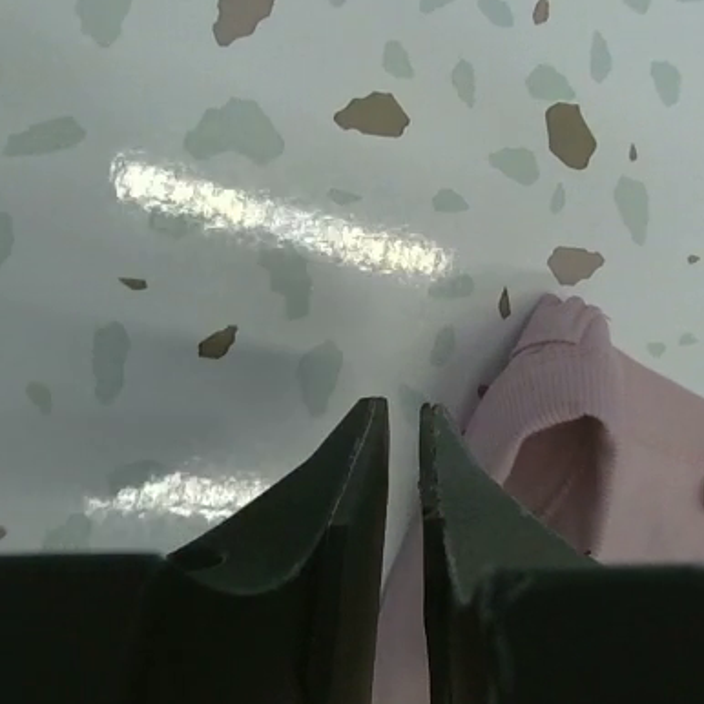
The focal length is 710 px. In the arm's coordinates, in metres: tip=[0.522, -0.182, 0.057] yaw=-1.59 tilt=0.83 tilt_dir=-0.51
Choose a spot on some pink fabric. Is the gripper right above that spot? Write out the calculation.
Pink fabric: pixel (595, 442)
Where the gripper would land: (335, 374)
Error right in the image ≈ 0.053 m
Error up in the image ≈ -0.015 m
Image right, in the arm's axes = (cos(yaw), sin(yaw)) = (cos(-1.59), sin(-1.59)) = (-0.019, -1.000)
Image up, in the arm's axes = (-sin(yaw), cos(yaw)) = (1.000, -0.019)
Move = error right * image right + error up * image up = 0.053 * (-0.019, -1.000) + (-0.015) * (1.000, -0.019) = (-0.016, -0.053) m
New position = tip + move = (0.522, -0.182) + (-0.016, -0.053) = (0.506, -0.235) m
Length of the move = sqrt((-0.016)^2 + (-0.053)^2) = 0.055 m
Lined up (within 0.02 m)? 0.055 >= 0.02, so no
